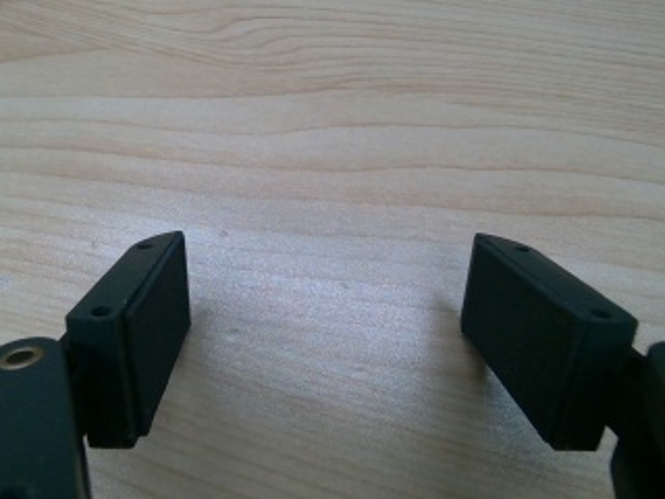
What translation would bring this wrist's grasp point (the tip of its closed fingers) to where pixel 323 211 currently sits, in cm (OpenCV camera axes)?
(-0.1, -1.7, 0.7)

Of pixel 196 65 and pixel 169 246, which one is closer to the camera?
pixel 169 246

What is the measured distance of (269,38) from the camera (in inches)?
5.98

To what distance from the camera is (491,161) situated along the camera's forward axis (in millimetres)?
132

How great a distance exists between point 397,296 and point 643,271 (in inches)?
2.43

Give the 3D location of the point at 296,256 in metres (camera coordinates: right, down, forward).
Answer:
(-0.009, 0.002, 0.112)

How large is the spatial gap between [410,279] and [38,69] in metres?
0.134

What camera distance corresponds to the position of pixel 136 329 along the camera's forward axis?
0.209 ft

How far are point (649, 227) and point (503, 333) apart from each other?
0.233 ft

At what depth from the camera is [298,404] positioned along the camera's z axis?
0.310 feet

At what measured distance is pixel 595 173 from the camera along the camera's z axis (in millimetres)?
133

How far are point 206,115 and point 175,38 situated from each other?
0.039 meters

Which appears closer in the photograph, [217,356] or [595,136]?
[217,356]

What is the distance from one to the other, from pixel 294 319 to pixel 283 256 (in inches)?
0.65

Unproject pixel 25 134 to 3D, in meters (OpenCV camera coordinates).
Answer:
(-0.090, -0.034, 0.124)

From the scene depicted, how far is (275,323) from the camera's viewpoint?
0.103m

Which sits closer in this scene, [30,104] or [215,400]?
[215,400]

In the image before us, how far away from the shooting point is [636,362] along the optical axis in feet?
0.218

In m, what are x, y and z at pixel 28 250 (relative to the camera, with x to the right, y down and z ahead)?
(-0.076, 0.000, 0.106)

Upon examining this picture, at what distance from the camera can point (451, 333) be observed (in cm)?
10.5

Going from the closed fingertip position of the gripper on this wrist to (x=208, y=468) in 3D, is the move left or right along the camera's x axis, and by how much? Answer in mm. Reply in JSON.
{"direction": "left", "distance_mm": 22}

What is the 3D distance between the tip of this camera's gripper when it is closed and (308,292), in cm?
0.8

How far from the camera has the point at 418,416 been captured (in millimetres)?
95

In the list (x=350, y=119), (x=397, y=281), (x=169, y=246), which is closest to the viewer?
(x=169, y=246)

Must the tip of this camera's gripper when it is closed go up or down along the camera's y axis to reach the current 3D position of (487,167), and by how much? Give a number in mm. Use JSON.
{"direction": "up", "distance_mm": 29}

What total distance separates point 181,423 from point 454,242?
0.077 meters

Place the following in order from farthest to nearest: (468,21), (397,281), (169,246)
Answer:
(468,21) → (397,281) → (169,246)
